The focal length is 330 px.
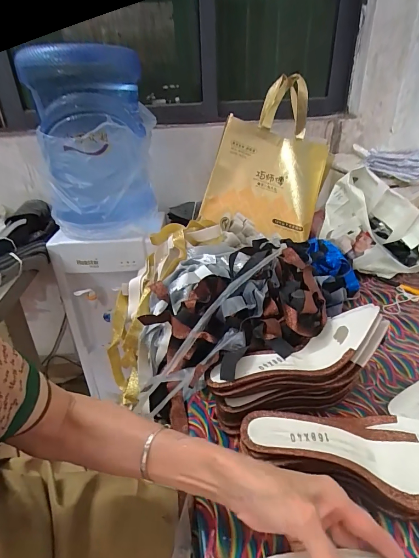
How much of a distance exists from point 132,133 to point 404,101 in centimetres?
95.8

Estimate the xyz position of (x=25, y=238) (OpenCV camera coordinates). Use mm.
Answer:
(-471, -103, 838)

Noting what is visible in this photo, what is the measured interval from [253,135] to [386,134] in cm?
55.0

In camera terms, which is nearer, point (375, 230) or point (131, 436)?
point (131, 436)

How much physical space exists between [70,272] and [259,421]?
0.672m

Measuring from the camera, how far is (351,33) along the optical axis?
130.6cm

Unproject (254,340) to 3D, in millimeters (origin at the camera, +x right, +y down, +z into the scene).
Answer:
(64, 88, 468)

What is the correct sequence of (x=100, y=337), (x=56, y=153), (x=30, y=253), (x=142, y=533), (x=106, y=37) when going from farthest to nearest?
(x=106, y=37) → (x=100, y=337) → (x=30, y=253) → (x=56, y=153) → (x=142, y=533)

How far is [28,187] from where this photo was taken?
1099mm

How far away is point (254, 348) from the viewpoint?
0.462m

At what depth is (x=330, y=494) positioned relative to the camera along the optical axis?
0.947 ft

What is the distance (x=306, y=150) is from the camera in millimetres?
955

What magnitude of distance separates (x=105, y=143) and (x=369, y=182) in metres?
0.642

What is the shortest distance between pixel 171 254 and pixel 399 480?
0.506m

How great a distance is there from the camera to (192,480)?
0.318 metres

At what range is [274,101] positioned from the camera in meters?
0.934

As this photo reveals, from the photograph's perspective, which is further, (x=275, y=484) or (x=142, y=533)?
(x=142, y=533)

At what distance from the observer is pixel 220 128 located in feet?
3.548

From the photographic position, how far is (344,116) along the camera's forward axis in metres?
1.154

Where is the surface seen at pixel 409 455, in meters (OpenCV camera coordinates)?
(0.213, 0.189, 0.349)

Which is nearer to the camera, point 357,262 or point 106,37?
point 357,262

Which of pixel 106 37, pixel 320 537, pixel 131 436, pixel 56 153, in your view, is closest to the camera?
pixel 320 537

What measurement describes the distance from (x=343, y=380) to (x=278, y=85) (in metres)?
0.846
